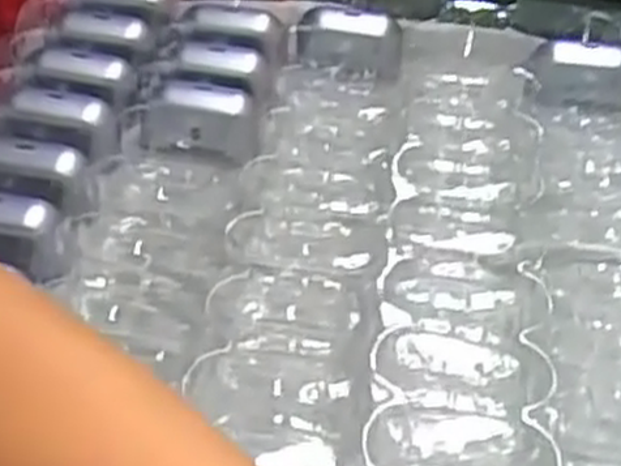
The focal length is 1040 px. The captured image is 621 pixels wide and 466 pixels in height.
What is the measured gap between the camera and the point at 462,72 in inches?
23.48

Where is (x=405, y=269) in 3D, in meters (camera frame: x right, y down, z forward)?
(0.044, 0.017, 0.478)

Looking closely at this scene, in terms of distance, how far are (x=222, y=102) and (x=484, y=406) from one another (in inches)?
7.95

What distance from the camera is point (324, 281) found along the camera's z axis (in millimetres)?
473

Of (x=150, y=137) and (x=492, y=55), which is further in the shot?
(x=492, y=55)

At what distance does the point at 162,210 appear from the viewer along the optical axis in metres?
0.493

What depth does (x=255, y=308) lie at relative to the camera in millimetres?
455

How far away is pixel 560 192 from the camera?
1.722 ft

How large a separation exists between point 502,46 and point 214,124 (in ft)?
0.630

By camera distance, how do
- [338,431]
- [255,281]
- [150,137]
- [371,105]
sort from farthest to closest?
1. [371,105]
2. [150,137]
3. [255,281]
4. [338,431]

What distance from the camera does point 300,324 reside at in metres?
0.439

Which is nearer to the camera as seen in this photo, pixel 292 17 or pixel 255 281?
pixel 255 281

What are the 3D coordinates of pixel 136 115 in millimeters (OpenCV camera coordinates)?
(-88, -59, 525)

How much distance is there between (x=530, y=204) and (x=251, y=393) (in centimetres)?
18.6

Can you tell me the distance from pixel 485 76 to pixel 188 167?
18.9cm

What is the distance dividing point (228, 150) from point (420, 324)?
0.133 meters

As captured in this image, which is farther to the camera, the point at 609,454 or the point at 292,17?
the point at 292,17

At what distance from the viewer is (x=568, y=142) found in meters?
0.556

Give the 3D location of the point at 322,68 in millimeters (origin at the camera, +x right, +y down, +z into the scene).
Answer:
(7, -93, 588)

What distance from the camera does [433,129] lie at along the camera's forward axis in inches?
22.34

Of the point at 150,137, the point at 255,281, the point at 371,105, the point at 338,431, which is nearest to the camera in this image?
the point at 338,431

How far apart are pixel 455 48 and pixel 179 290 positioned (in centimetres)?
24.2

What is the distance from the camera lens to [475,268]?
0.484m
